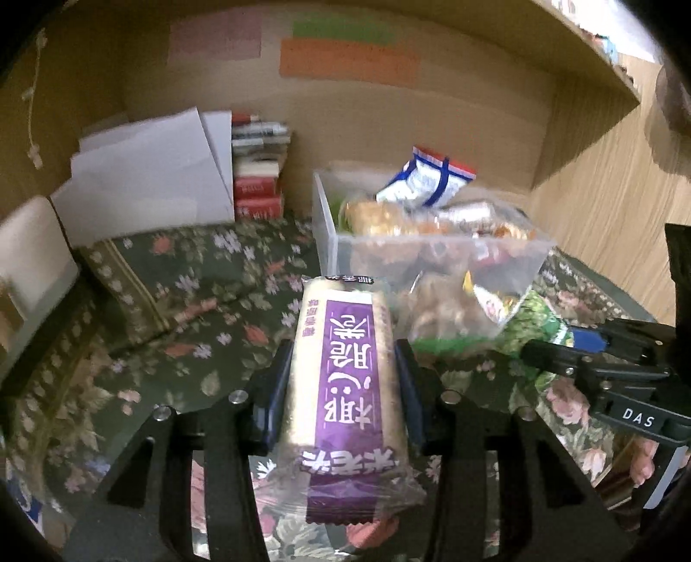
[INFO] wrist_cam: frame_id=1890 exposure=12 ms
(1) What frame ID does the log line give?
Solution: 1890
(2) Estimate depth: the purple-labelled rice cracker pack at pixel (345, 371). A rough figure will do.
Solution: 94 mm
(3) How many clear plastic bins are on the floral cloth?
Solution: There is one clear plastic bin on the cloth.
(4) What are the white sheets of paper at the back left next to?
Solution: The white sheets of paper are next to a stack of books.
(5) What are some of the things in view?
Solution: Wrapped snacks, a plastic bin, papers, books, a floral cloth, grippers
